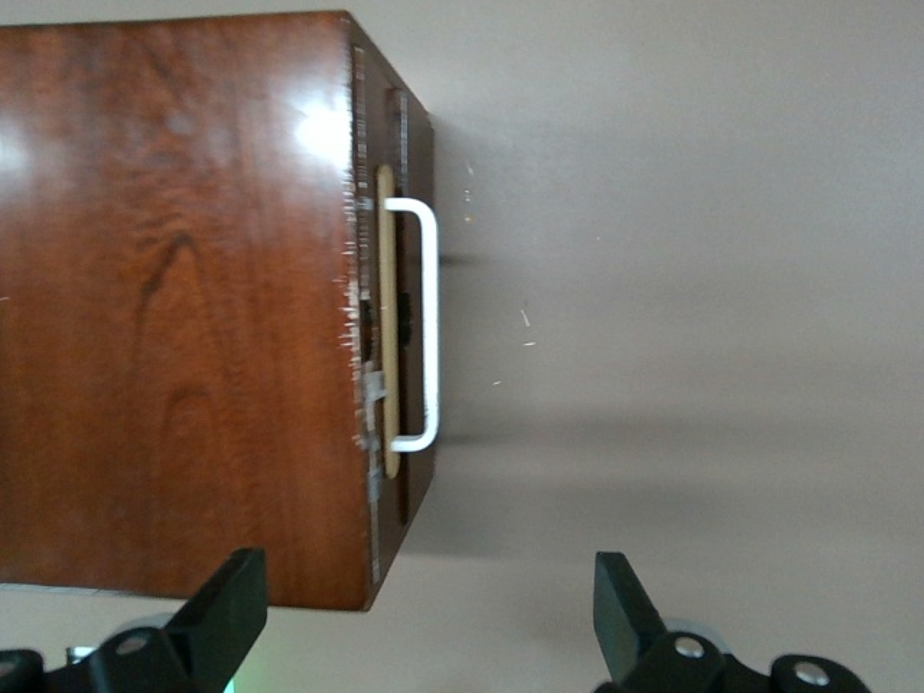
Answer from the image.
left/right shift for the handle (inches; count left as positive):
1.2
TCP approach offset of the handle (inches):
8.3
